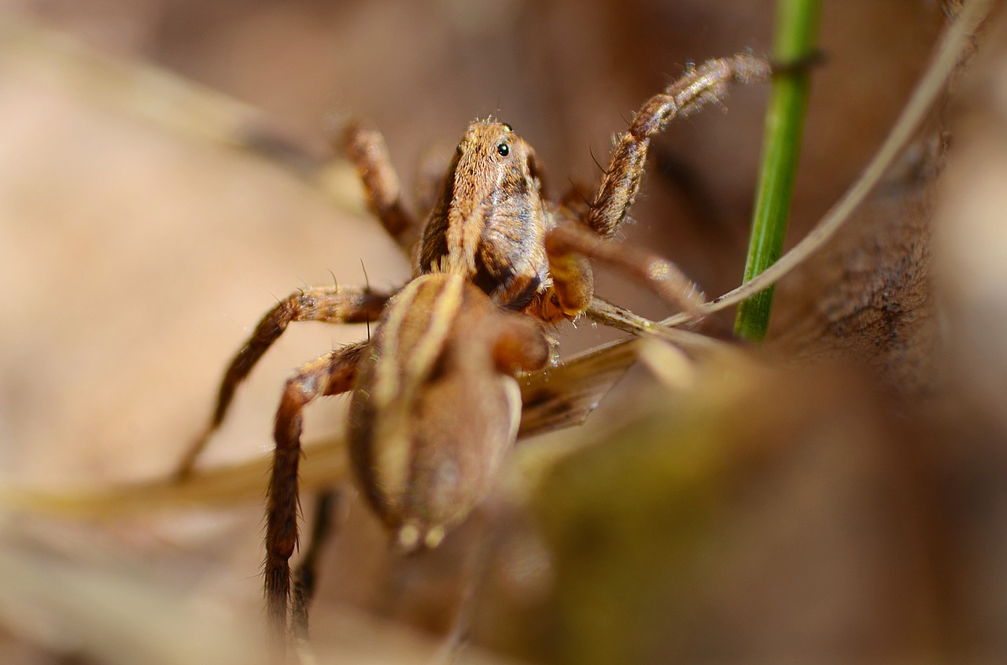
Tell me if the brown spider at (457, 324) is beyond 1 cm from the camera.
Yes
What's the z-distance of the spot at (765, 440) from the camera?
About 2.6 cm
Taking depth into account, what's the distance between the brown spider at (457, 324) and the spot at (533, 392)?
About 0.4 cm
I want to know how far the spot at (533, 392) is from the camera.
About 2.9 cm
How far does the camera sit from the spot at (885, 438)?
About 2.6 cm
